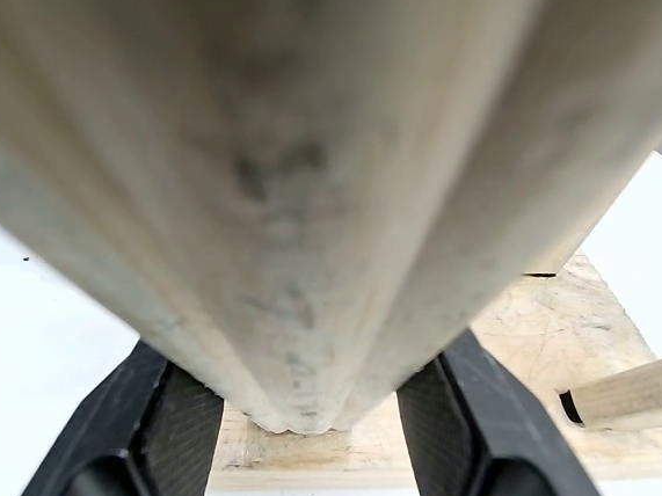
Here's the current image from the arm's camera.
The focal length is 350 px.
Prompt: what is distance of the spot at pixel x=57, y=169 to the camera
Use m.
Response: 0.036

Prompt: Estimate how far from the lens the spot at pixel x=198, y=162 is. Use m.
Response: 0.036

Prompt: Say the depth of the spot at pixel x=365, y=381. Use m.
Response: 0.071

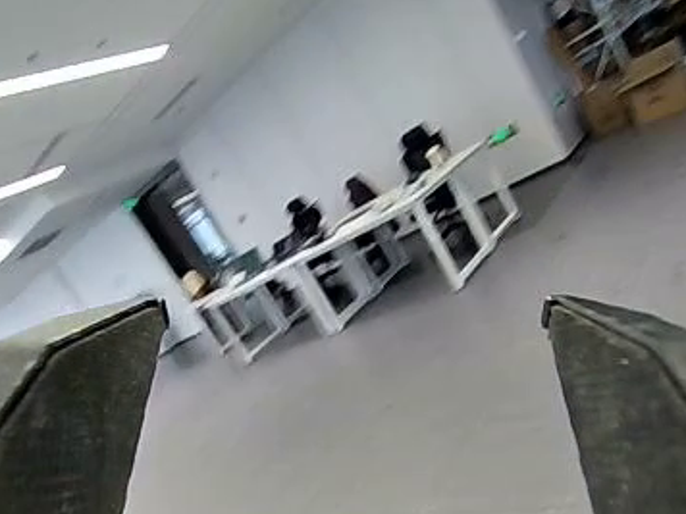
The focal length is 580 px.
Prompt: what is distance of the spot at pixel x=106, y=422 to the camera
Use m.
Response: 0.083

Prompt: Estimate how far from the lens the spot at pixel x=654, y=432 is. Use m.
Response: 0.067

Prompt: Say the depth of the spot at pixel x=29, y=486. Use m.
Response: 0.065

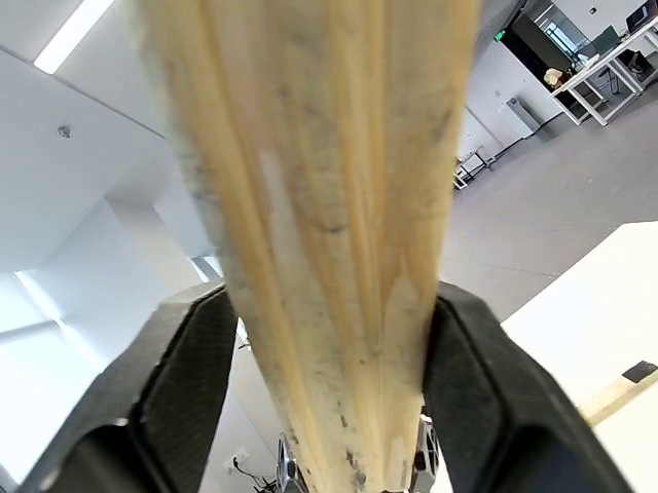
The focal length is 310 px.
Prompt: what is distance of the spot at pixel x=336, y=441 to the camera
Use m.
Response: 0.086

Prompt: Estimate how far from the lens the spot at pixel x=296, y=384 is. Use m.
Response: 0.075

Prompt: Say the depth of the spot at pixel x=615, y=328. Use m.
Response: 0.444

